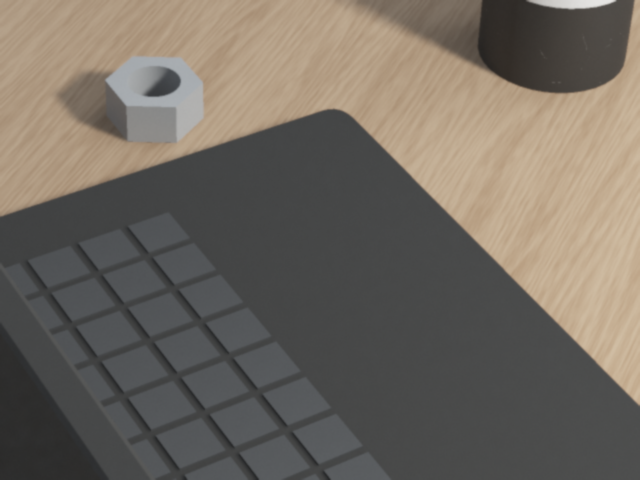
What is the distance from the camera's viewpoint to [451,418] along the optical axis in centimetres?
63.3

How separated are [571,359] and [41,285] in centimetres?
17.9

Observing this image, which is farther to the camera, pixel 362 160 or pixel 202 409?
pixel 362 160

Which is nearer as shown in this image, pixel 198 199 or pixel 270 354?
pixel 270 354

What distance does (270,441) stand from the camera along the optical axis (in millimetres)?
622

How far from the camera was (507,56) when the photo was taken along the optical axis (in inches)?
31.05

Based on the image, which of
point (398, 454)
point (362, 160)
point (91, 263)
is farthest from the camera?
point (362, 160)

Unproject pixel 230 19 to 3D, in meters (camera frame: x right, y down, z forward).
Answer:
(-0.037, -0.090, 0.823)

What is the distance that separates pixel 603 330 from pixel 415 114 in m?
0.135

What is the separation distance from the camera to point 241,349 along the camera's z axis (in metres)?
0.654

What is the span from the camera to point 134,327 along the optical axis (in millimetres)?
661

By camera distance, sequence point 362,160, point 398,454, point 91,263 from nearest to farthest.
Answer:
point 398,454 → point 91,263 → point 362,160

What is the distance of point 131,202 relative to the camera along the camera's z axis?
711mm

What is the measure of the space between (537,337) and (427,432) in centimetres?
5.9

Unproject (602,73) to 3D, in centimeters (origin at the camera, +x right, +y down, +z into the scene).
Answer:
(11.1, -6.6, 79.1)

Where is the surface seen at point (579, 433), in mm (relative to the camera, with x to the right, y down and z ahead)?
(81, 61, 630)

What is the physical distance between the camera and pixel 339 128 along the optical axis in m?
0.748

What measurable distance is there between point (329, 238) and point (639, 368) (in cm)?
11.6

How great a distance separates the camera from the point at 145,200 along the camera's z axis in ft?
2.336

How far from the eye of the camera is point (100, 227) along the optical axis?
0.700 m

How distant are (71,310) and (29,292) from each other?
0.056 ft

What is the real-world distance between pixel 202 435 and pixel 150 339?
1.89 inches
